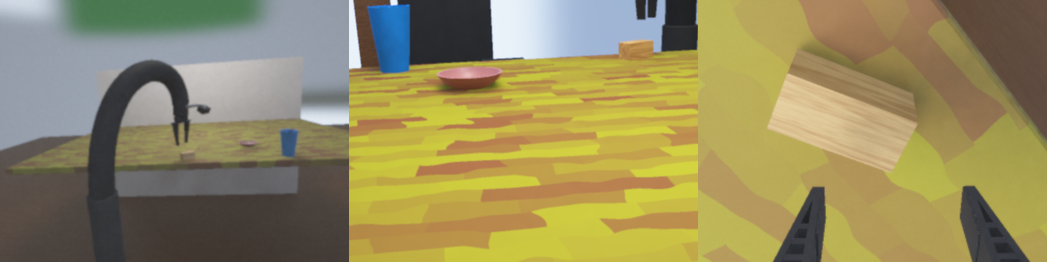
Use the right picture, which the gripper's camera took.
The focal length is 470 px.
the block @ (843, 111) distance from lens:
8.1 inches
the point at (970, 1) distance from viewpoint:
37.1 inches
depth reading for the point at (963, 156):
10.0 inches
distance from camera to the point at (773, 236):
11.1 inches
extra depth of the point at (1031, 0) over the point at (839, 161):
27.0 inches
